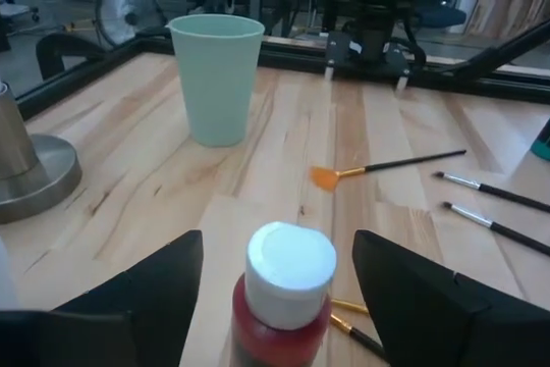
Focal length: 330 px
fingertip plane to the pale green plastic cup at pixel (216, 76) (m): 0.194
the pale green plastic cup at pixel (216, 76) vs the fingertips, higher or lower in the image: higher
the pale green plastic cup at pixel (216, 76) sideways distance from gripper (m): left: 0.042
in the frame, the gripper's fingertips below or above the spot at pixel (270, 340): above
